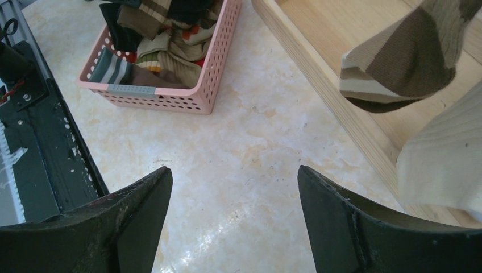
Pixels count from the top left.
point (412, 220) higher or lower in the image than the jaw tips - Lower.
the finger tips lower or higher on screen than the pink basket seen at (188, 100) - Lower.
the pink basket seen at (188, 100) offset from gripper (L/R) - Left: 74 millimetres.
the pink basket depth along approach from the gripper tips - 199 millimetres.
